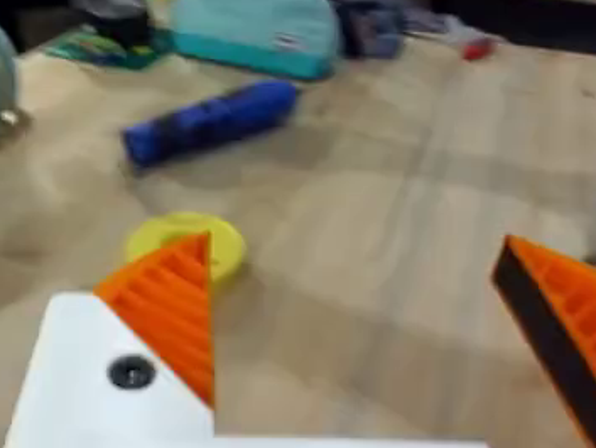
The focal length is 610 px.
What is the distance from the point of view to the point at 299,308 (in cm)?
43.5

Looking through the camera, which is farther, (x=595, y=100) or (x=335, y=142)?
(x=595, y=100)

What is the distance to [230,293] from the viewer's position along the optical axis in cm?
44.1

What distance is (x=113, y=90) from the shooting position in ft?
2.404

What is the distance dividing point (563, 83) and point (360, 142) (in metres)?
0.315

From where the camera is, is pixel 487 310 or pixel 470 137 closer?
pixel 487 310

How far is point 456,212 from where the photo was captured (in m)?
0.549

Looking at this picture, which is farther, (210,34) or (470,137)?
(210,34)

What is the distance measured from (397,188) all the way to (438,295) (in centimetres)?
14.3

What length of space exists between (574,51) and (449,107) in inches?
11.86

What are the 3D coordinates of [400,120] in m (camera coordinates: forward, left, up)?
(0.695, -0.110, 0.113)

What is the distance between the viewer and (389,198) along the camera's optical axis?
56.1 cm

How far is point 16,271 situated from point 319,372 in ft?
0.789

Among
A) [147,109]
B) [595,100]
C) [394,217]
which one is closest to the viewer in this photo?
[394,217]

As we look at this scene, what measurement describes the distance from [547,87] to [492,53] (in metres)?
0.126

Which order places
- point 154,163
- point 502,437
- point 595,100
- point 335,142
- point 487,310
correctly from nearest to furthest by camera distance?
point 502,437
point 487,310
point 154,163
point 335,142
point 595,100

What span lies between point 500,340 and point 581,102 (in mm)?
441

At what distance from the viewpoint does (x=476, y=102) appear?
744 millimetres

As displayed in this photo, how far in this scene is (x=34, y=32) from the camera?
232.0 cm

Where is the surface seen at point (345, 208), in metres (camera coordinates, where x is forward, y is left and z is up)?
(0.543, -0.039, 0.013)

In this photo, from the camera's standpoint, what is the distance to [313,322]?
0.425 m

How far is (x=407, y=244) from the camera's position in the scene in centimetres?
50.7

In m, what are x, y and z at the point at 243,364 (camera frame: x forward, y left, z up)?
(0.388, 0.035, -0.089)
